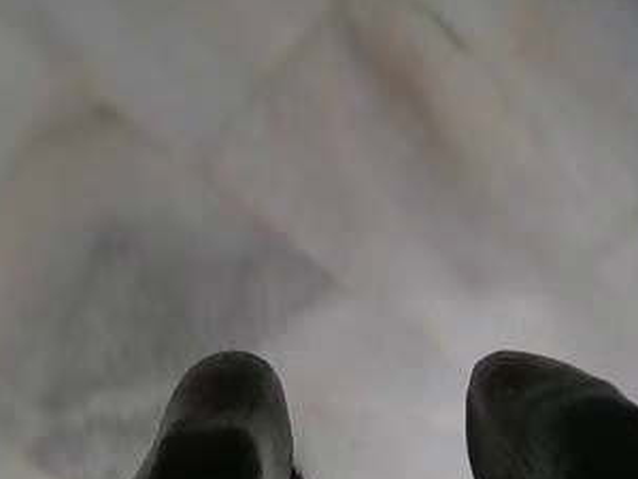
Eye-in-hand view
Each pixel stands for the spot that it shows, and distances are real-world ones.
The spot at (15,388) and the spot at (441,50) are 41.8 cm apart.
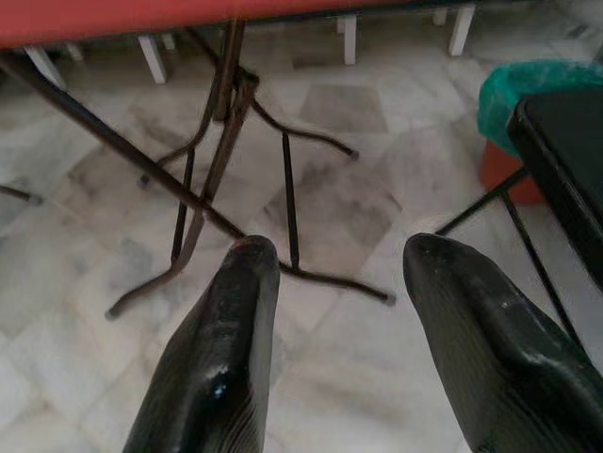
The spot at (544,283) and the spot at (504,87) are 46.4 cm apart.
